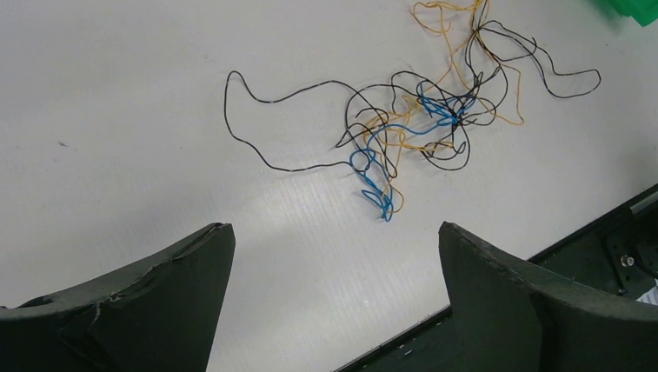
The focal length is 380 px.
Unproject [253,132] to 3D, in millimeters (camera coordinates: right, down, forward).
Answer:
(-69, -49, 347)

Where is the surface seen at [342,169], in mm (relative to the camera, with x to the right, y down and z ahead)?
(14, -15, 363)

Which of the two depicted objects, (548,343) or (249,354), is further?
(249,354)

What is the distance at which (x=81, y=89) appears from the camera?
12.53 inches

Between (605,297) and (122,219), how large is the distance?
1.097 ft

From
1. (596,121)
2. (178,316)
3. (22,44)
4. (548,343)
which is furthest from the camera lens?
(596,121)

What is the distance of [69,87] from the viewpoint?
12.46 inches

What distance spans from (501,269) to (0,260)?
36.7 cm

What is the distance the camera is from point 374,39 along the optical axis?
14.98 inches

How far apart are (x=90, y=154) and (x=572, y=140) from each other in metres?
0.496

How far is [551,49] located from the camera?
16.94 inches

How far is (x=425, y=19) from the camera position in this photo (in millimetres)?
396

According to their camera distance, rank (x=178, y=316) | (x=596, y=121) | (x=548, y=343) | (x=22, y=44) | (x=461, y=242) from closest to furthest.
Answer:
(x=548, y=343) < (x=178, y=316) < (x=461, y=242) < (x=22, y=44) < (x=596, y=121)

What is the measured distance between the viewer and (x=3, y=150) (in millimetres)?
304

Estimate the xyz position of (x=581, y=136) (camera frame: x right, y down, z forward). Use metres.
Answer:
(0.298, -0.058, 0.432)

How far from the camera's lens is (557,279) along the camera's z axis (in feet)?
0.290

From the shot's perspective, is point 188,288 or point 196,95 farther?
point 196,95

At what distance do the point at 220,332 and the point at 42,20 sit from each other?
30.4 cm

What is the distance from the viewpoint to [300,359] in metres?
0.345

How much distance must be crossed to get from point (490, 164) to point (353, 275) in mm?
191

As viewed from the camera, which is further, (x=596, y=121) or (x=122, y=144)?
(x=596, y=121)

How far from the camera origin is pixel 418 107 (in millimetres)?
386

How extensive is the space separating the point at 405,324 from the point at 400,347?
22 mm
